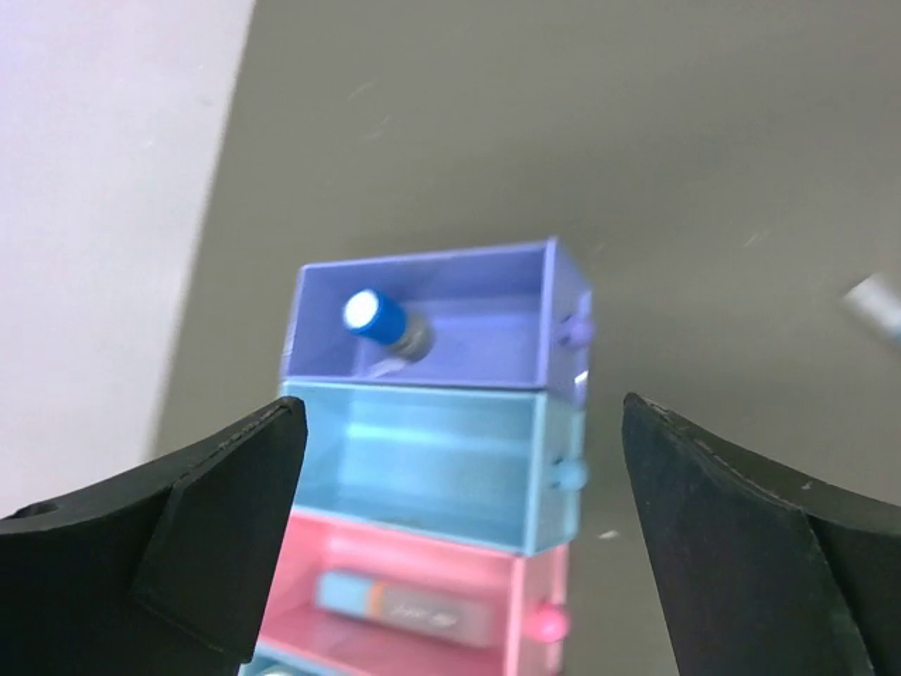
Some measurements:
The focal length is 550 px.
Fingertips to the blue-capped bottle at x=373, y=313, what's the distance? Report lengths in millimeters. Digits only. 182
For alignment with the beige eraser at x=401, y=606, is a left correction of the hand required? Yes.
Want to know: the light-blue bin at x=423, y=465 or the pink bin at x=352, y=556, nearer the gripper tips? light-blue bin
How far across, left or right, is the purple-blue bin at x=477, y=275 from the jaws? Report lengths in millimeters. Digits only. Count right as positive. 9
